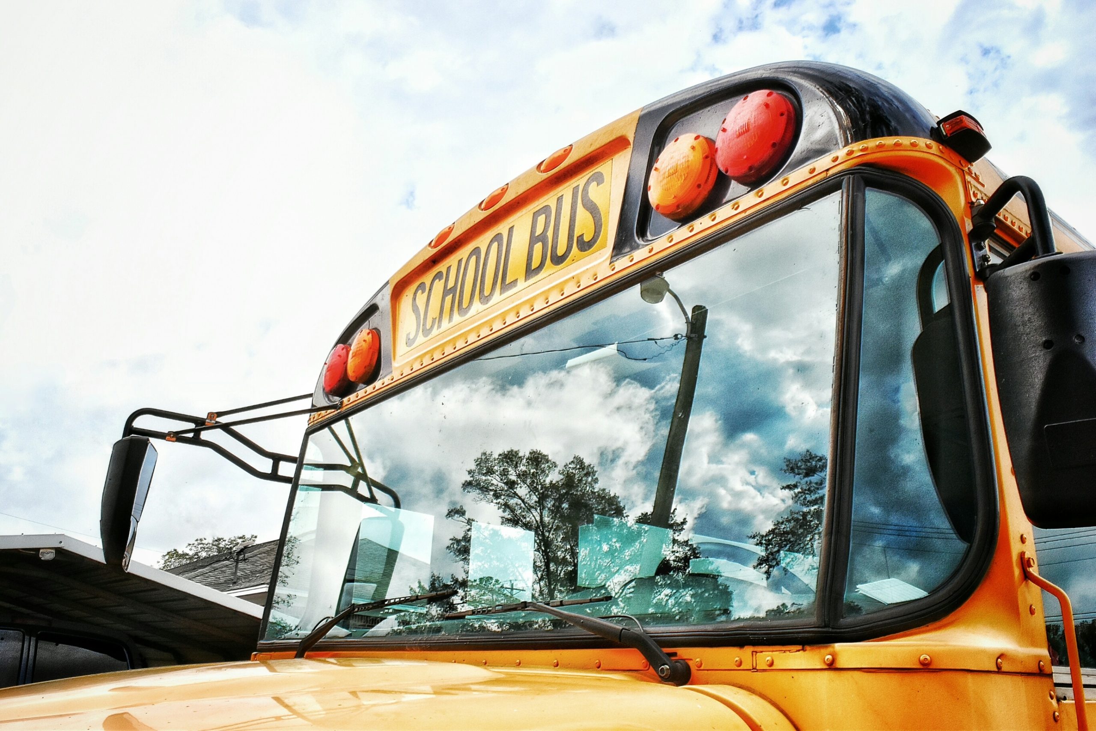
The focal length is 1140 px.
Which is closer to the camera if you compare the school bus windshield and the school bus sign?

school bus windshield

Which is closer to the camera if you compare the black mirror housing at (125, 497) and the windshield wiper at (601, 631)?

windshield wiper

